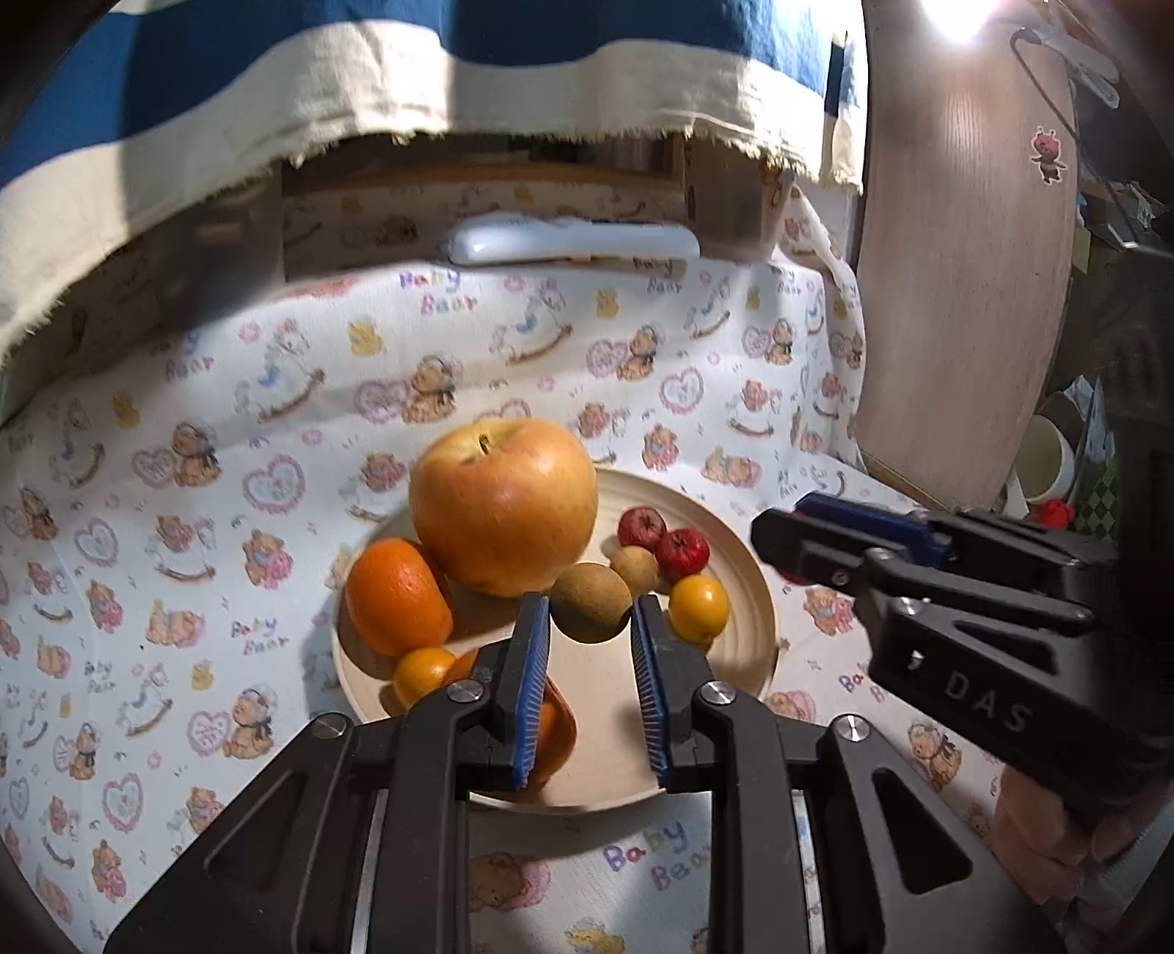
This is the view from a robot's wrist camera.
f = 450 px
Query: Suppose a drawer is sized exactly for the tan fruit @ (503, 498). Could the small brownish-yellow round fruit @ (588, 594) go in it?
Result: Yes.
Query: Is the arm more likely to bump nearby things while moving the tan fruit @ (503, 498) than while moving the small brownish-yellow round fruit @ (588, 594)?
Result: Yes.
